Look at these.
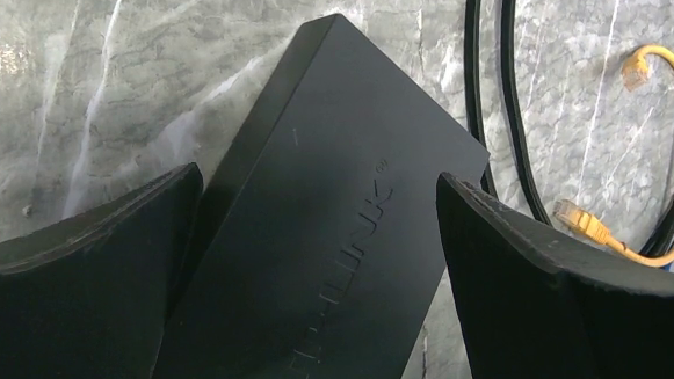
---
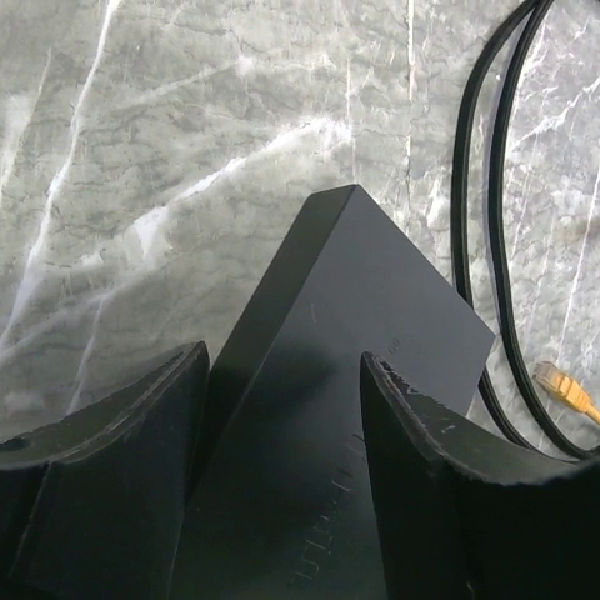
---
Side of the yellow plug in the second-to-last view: right.
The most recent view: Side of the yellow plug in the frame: right.
